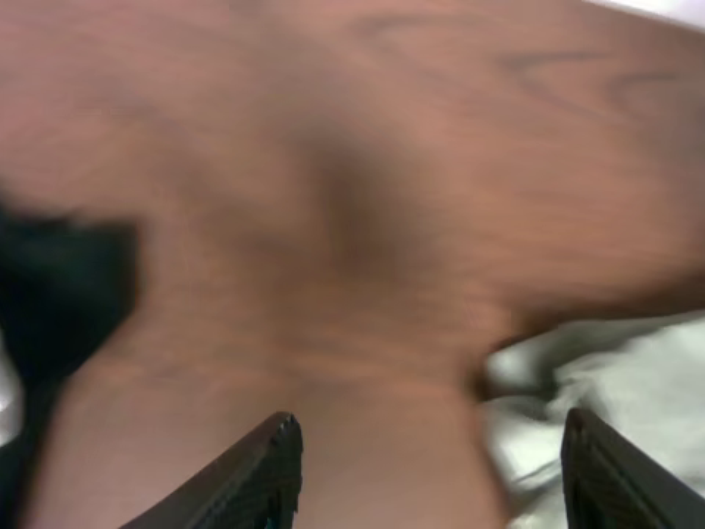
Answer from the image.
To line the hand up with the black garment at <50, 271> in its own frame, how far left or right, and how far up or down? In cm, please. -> left by 16.1 / down by 2.1
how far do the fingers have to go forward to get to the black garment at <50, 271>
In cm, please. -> 11.2
